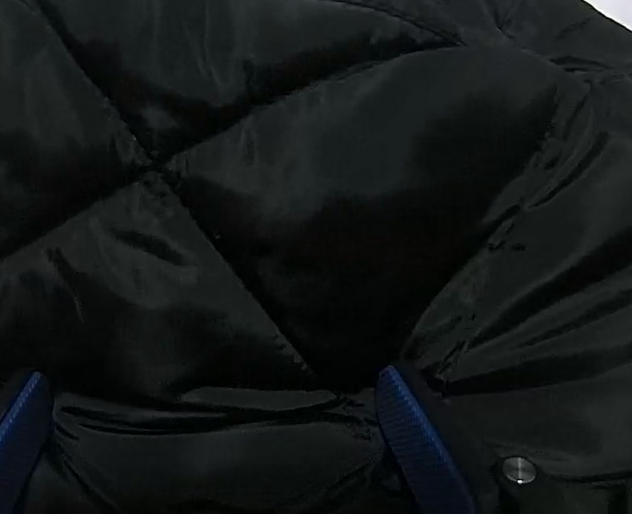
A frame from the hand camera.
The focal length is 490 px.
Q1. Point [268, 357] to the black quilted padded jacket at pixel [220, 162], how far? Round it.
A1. 4 cm

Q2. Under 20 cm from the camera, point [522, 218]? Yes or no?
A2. yes

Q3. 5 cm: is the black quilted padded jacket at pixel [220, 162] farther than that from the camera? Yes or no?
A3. yes

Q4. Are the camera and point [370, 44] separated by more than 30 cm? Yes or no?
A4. no

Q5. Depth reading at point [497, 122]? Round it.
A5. 10 cm

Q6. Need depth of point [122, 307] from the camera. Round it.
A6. 10 cm

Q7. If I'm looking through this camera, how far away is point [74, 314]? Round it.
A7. 10 cm

